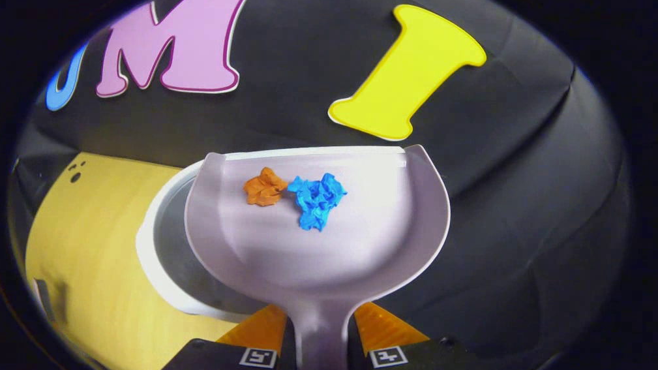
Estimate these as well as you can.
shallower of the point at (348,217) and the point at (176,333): point at (348,217)
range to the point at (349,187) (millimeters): 182
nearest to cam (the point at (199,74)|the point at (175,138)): point at (199,74)
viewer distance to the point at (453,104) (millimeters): 277
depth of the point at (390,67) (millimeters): 242
